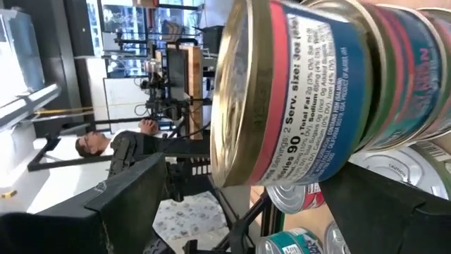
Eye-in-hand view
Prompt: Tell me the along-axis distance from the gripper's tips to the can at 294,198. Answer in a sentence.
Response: The along-axis distance from the fingertips to the can at 294,198 works out to 10.9 cm.

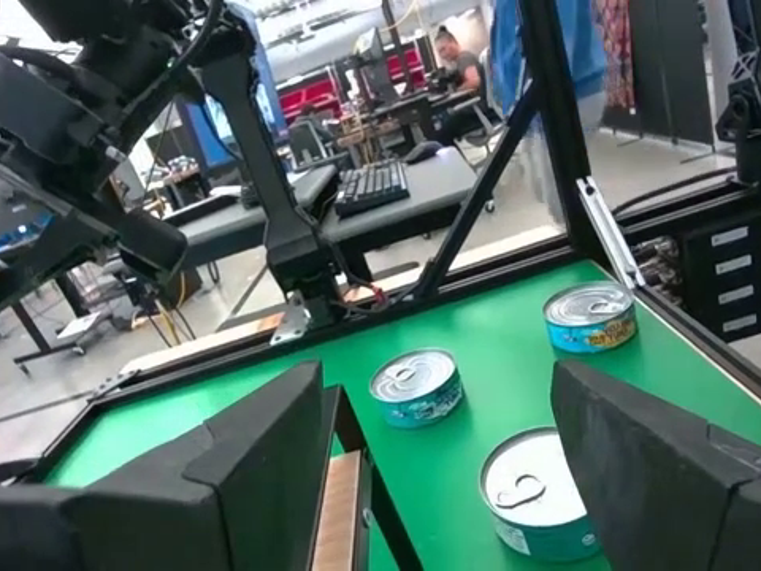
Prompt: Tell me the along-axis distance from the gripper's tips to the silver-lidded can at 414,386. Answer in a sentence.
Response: The along-axis distance from the fingertips to the silver-lidded can at 414,386 works out to 31.3 cm.

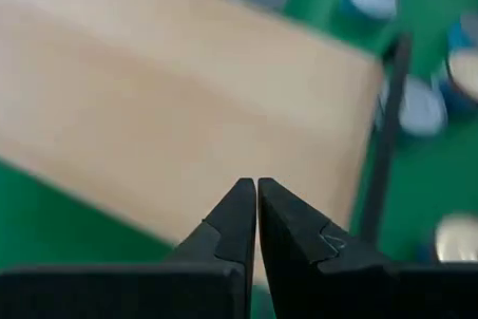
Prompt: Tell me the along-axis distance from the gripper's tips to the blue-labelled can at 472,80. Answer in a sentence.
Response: The along-axis distance from the fingertips to the blue-labelled can at 472,80 works out to 32.1 cm.

